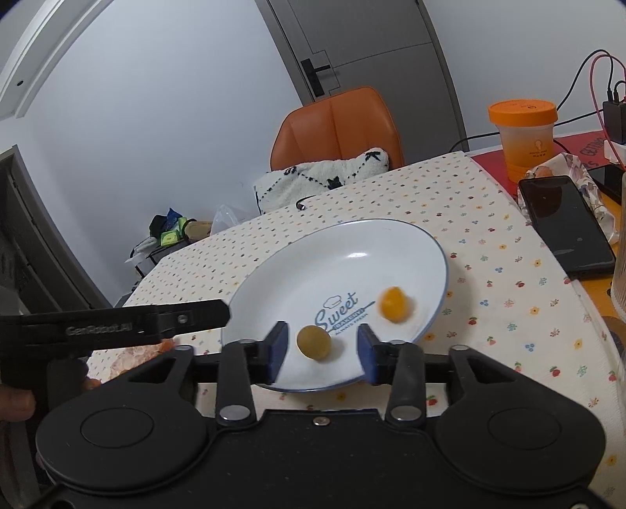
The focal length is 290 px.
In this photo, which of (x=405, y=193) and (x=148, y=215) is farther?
(x=148, y=215)

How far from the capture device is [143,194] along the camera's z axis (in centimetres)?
186.3

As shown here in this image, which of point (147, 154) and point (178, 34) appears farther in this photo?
point (147, 154)

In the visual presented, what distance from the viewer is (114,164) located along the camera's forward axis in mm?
1723

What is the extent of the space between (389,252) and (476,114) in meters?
1.436

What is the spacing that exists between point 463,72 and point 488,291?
4.930 feet

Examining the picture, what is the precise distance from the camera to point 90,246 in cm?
214.6

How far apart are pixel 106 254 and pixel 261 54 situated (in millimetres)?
2178

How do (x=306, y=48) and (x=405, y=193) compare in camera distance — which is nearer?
(x=405, y=193)

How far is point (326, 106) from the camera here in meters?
0.916

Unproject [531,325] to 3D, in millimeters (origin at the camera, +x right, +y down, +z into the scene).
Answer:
(156, 49, 171)

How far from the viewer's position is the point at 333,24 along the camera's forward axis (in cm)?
123.3

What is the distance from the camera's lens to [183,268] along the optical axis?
537 mm

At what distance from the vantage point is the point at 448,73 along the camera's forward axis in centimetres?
132.9

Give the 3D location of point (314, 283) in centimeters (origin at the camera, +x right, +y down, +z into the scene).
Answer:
(-0.7, 2.6, 31.4)

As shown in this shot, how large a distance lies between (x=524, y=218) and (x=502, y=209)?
0.043 meters

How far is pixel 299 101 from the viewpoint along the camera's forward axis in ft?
4.987

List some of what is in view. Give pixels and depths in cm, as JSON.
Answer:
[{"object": "black phone", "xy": [563, 223], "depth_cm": 21.4}, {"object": "orange-lidded cup", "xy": [522, 133], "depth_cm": 27.7}, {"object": "tan round fruit", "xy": [313, 342], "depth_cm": 22.1}, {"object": "white plate", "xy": [344, 251], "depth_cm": 31.9}, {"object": "small orange fruit", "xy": [393, 309], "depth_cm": 22.3}]
